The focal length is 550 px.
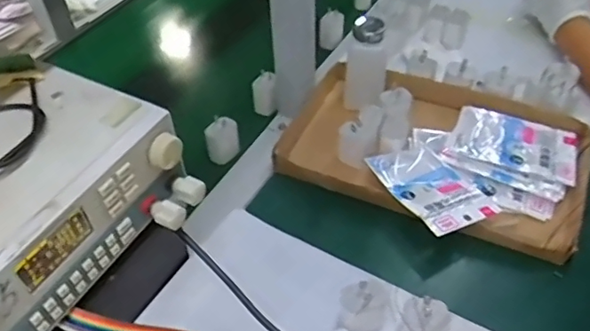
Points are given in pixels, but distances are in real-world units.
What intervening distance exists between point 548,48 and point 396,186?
15.56 inches

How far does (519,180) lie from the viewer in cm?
64.1

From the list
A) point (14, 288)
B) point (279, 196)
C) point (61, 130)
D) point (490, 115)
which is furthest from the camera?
point (490, 115)

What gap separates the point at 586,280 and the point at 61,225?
519 mm

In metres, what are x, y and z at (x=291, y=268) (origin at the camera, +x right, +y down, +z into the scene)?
(-0.003, 0.113, 0.597)

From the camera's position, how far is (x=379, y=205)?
24.90 inches

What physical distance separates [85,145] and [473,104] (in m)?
0.511

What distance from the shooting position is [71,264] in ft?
1.364

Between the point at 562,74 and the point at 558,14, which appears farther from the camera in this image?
the point at 558,14

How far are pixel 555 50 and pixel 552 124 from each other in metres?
0.180

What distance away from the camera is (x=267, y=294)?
1.925 feet

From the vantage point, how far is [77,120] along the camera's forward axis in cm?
44.6

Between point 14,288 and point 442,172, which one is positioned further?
point 442,172

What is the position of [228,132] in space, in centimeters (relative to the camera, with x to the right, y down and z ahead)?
(-8.3, -4.1, 69.1)

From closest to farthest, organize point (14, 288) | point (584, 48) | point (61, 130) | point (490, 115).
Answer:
point (14, 288), point (61, 130), point (490, 115), point (584, 48)

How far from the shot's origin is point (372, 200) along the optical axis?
0.633 m

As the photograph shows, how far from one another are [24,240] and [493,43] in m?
0.710

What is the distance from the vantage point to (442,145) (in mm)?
685

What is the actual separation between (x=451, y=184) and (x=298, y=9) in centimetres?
27.2

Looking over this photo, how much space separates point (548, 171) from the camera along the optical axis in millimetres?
641

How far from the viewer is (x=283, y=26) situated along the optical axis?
65.4 cm

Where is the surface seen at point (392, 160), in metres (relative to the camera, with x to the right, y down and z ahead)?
(0.118, -0.006, 0.653)

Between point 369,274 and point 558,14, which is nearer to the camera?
point 369,274
